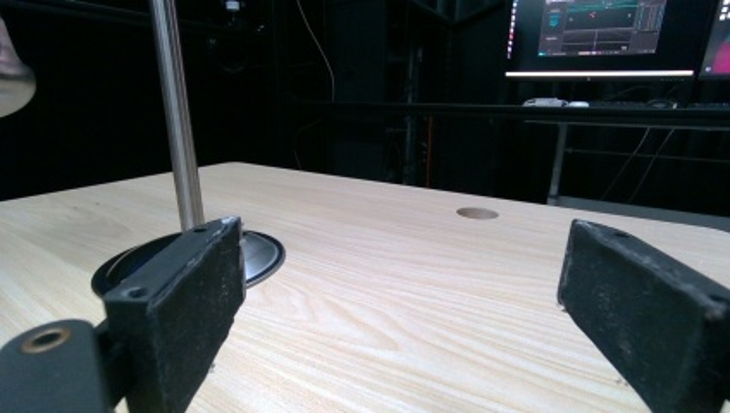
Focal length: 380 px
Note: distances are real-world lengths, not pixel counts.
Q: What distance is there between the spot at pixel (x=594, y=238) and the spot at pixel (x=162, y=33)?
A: Around 28.5 centimeters.
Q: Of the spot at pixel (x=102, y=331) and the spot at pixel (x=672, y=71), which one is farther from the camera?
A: The spot at pixel (x=672, y=71).
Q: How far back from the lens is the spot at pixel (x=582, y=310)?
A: Around 8.1 centimeters.
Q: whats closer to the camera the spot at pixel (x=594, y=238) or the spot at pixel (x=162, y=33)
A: The spot at pixel (x=594, y=238).
